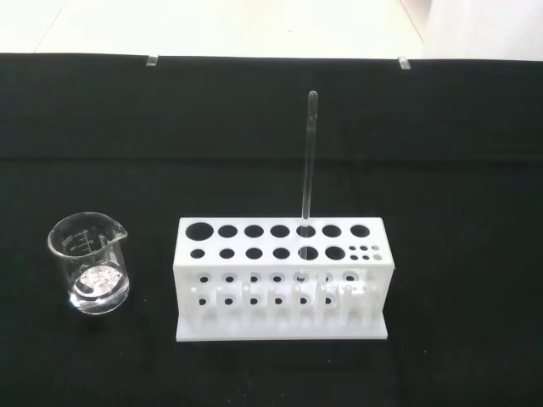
the point at x=355, y=245 depth:
55.5 cm
distance from camera to the point at x=137, y=125:
85.1 cm
measured depth of the point at x=197, y=393:
51.9 cm
distance the point at x=197, y=393 to the point at x=513, y=75:
86.2 cm
real distance the point at x=137, y=125 to the point at x=355, y=245:
46.1 cm
the point at x=471, y=164 depth estimate:
80.9 cm
the point at x=513, y=75 depth (from camera):
102.2 cm
Distance (the point at x=471, y=164, the point at x=260, y=133):
33.6 cm
